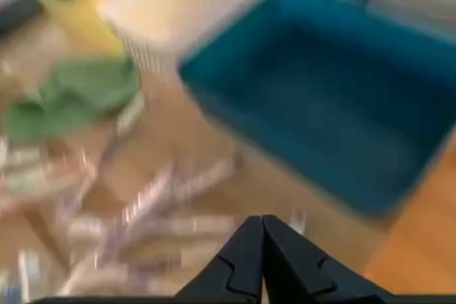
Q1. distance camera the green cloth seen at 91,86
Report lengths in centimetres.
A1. around 42.3 centimetres

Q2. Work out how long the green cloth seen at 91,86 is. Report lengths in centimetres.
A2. around 17.8 centimetres

